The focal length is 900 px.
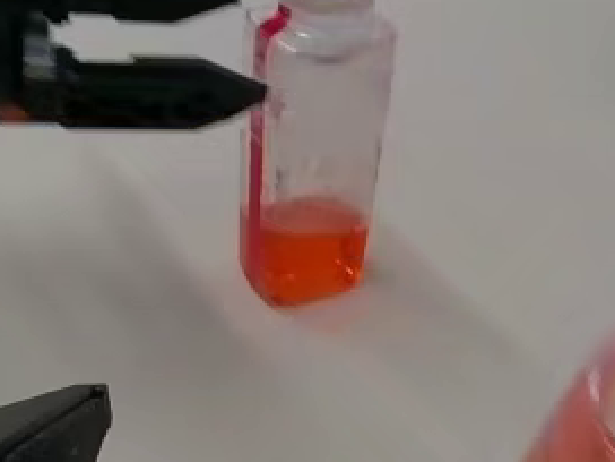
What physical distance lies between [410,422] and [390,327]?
60 mm

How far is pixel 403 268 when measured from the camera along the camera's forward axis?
17.96 inches

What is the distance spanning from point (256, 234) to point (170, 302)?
2.11 inches

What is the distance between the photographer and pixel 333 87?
0.368m

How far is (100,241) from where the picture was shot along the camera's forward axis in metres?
0.454

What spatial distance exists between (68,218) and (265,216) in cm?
12.3

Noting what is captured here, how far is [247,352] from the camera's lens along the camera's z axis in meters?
0.399

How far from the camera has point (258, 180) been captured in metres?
0.390

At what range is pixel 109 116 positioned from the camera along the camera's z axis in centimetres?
35.4

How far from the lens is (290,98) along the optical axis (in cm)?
36.3

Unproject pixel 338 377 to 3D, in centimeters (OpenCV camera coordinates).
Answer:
(1.4, 6.5, 39.0)

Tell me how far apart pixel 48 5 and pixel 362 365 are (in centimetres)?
19.6

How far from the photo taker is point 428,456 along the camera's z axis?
35.8 cm

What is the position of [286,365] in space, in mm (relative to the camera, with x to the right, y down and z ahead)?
(-9, 60, 394)

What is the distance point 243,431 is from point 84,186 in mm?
191

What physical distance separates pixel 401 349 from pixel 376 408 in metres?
0.040

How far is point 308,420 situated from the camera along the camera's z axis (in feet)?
1.208

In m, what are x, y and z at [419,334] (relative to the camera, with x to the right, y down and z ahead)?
(0.053, 0.049, 0.418)
